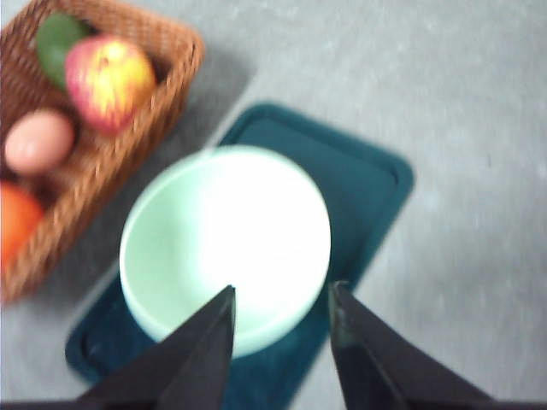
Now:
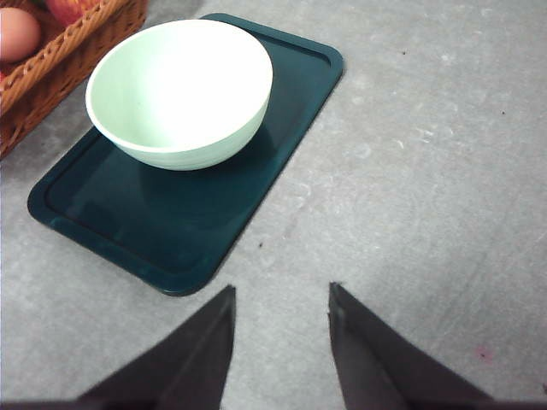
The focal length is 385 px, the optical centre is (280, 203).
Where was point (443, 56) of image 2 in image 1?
[539, 170]
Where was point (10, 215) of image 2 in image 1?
[48, 360]
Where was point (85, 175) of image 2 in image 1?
[123, 317]
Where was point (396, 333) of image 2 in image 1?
on the gripper
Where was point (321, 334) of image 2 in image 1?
out of view
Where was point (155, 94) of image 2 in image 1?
[197, 228]
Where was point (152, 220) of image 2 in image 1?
hidden
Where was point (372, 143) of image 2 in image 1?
[446, 295]
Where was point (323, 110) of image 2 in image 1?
[387, 241]
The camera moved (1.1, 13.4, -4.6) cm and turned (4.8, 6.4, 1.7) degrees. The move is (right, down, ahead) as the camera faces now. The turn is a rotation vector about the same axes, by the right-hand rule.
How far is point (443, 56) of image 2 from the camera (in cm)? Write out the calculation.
In image 1: (539, 170)
Lens distortion: small
Without the rotation = (539, 170) rotated by (-4.8, -6.4, -1.7) degrees = (479, 197)
Parallax in y = 197 - 56 = 141 px
Pixels from centre = 197 - 203 = -6 px
Depth = (focal length × move down - pixels from centre × move ahead) / parallax = (385 × 13.4 - (-6) × (-4.6)) / 141 = (5159 - 27.6) / 141 = 5131.4 / 141 = 36.4 cm
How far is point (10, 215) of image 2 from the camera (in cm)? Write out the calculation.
In image 1: (48, 360)
Lens distortion: small
Without the rotation = (48, 360) rotated by (-4.8, -6.4, -1.7) degrees = (-21, 422)
Parallax in y = 422 - 215 = 207 px
Pixels from centre = 422 - 203 = 219 px
Depth = (focal length × move down - pixels from centre × move ahead) / parallax = (385 × 13.4 - 219 × (-4.6)) / 207 = (5159 - (-1007.4)) / 207 = 6166.4 / 207 = 29.8 cm
